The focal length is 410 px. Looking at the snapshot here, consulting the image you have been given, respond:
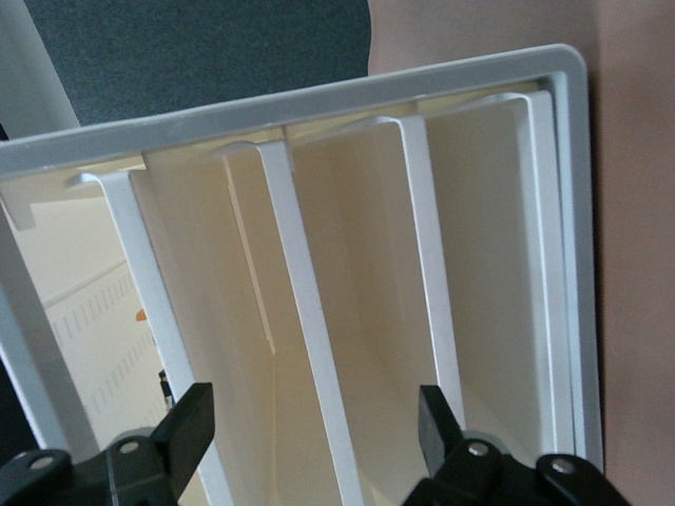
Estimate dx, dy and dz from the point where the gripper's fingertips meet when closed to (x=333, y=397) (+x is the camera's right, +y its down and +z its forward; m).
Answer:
(0.007, 0.009, 0.042)

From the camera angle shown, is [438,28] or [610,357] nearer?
[610,357]

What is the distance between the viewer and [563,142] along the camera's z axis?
0.20 metres

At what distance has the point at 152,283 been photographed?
17.9cm

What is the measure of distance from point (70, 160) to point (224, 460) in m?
0.16

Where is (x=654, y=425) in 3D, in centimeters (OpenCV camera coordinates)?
(15.7, 8.4, 20.4)

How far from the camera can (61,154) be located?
166 mm

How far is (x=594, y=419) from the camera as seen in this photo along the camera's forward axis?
0.24 metres

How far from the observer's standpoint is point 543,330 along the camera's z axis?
9.47 inches

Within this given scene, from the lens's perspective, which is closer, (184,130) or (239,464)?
(184,130)

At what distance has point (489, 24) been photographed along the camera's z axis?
27.3cm

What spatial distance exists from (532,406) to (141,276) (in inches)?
9.90

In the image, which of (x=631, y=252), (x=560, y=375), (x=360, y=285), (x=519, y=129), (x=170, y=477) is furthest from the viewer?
(x=360, y=285)

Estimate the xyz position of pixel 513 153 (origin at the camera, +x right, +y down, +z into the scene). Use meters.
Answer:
(0.097, -0.058, 0.228)

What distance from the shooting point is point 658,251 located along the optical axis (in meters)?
0.18

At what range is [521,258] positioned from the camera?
245 millimetres

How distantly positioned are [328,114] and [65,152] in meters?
0.11

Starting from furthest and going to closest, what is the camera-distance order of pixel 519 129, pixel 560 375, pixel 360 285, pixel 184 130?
pixel 360 285 > pixel 560 375 > pixel 519 129 > pixel 184 130

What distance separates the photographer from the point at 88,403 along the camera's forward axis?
0.22 meters

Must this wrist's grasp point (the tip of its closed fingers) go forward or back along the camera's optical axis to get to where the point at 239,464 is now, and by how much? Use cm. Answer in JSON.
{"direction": "forward", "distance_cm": 7.0}

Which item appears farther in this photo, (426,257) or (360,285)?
(360,285)

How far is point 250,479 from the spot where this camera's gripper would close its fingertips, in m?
0.11

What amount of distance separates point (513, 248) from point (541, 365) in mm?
74

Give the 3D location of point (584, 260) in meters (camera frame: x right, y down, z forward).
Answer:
(0.131, 0.002, 0.218)

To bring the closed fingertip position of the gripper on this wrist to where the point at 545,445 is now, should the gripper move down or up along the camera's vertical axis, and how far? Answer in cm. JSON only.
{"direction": "down", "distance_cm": 6.1}

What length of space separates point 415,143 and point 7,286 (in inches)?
7.67

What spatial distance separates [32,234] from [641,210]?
29.4cm
